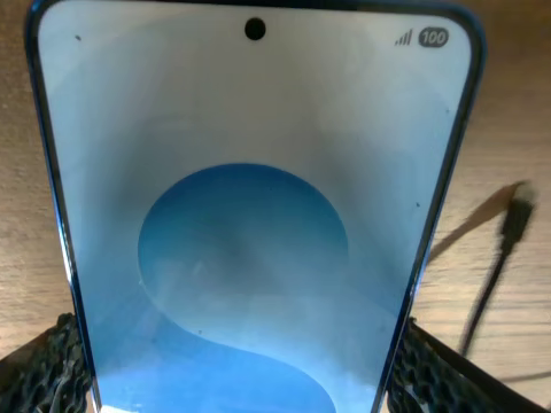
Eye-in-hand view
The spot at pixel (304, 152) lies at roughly 6.9 cm from the camera.
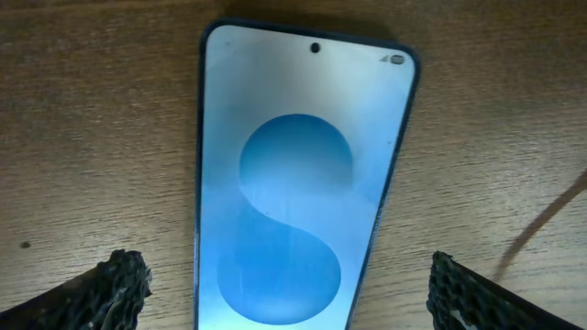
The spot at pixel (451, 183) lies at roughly 13.2 cm from the camera.
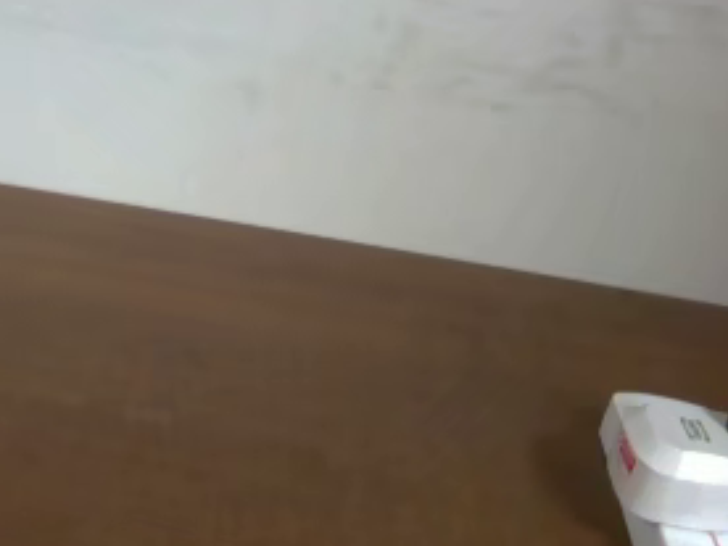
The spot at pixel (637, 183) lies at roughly 62.5 cm from the camera.
